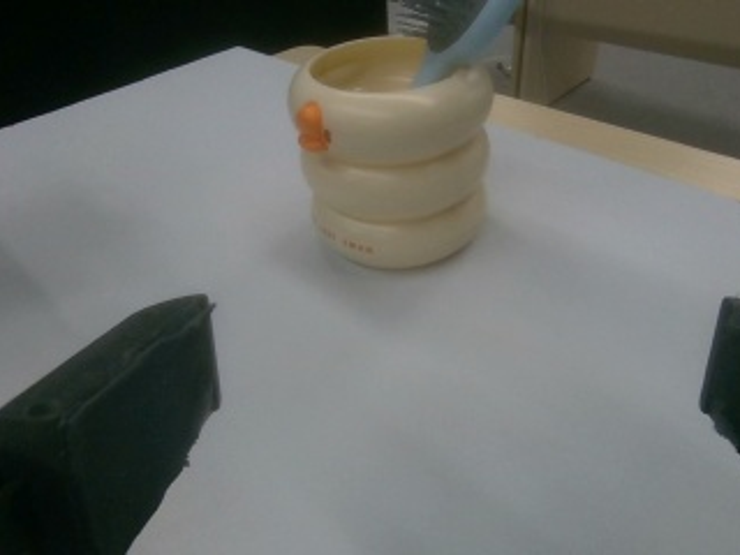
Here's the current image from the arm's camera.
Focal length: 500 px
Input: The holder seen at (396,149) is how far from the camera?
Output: The depth is 9.0 in.
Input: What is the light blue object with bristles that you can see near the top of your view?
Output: A brush
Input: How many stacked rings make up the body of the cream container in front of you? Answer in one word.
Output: Three
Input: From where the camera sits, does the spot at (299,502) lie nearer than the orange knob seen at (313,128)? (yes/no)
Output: Yes.
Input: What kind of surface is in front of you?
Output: It is a tabletop with a plain, pale white or grey covering.
